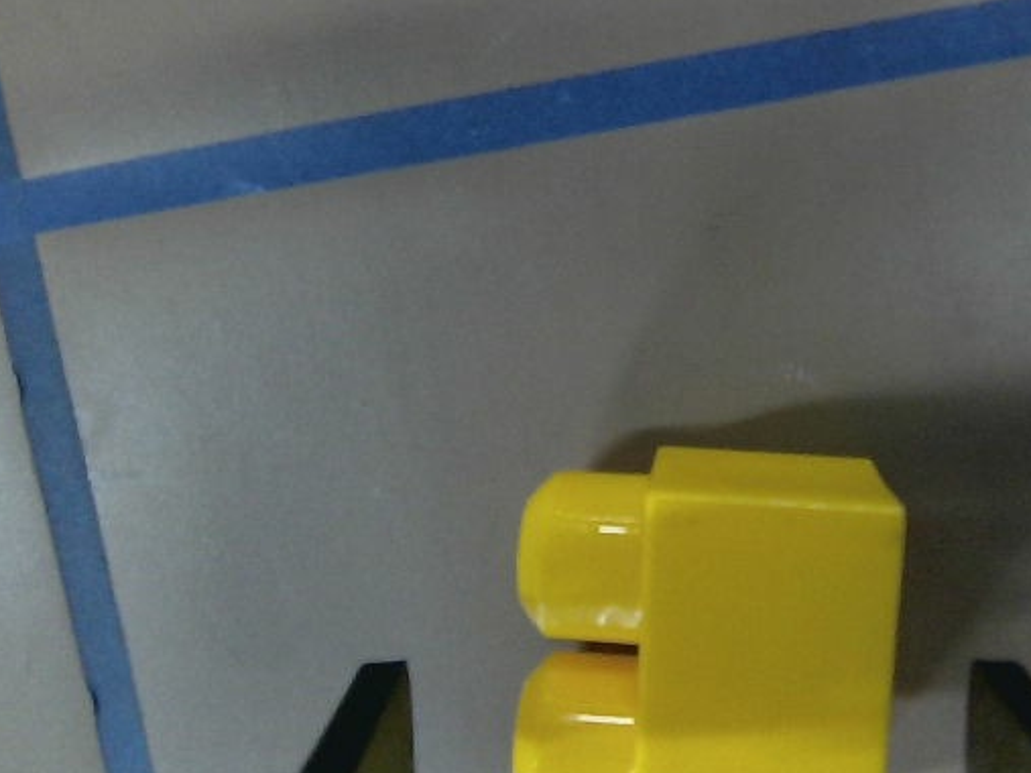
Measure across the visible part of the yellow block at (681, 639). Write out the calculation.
True size: about 5.4 cm
Edge pixels: (543, 631), (894, 652)
Apparent size = sqrt((894 - 543)^2 + (652 - 631)^2) = 352 px
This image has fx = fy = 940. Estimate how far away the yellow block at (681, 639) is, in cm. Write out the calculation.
Depth = focal length * true size / apparent size = 940 * 5.4 / 352 = 14.4 cm
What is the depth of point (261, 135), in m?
0.17
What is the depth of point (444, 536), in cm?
17.4
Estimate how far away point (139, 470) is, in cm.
17.8
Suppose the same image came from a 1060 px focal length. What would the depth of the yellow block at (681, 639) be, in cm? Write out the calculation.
Depth = focal length * true size / apparent size = 1060 * 5.4 / 352 = 16.3 cm
